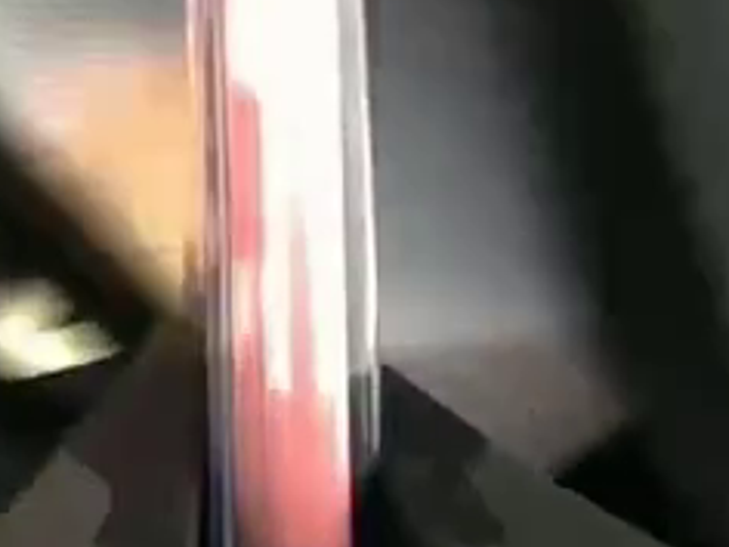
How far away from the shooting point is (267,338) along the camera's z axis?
7.0 centimetres

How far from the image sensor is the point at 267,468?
69 mm

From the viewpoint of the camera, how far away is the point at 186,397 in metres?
0.084

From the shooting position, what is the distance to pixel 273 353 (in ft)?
0.230

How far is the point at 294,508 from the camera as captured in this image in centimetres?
7.0

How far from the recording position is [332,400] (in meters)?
0.071

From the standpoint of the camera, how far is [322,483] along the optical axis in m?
0.070

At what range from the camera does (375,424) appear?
3.16 inches
